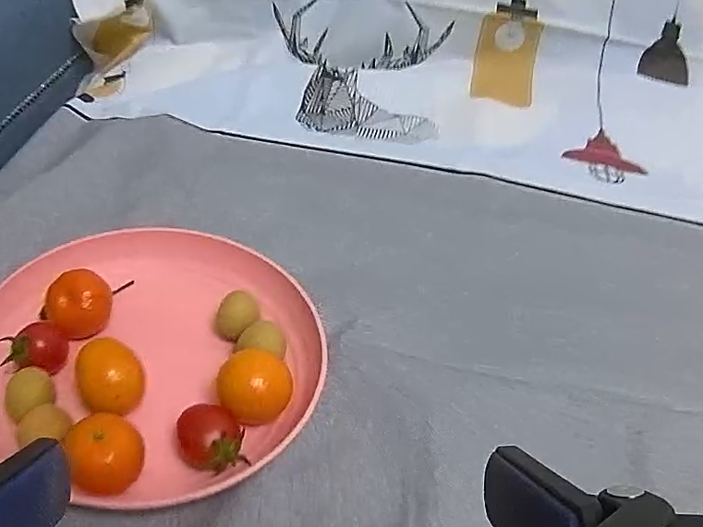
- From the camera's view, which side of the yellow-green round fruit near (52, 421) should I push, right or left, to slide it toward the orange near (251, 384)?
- left
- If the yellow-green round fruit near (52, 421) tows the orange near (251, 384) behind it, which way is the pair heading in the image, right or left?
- left
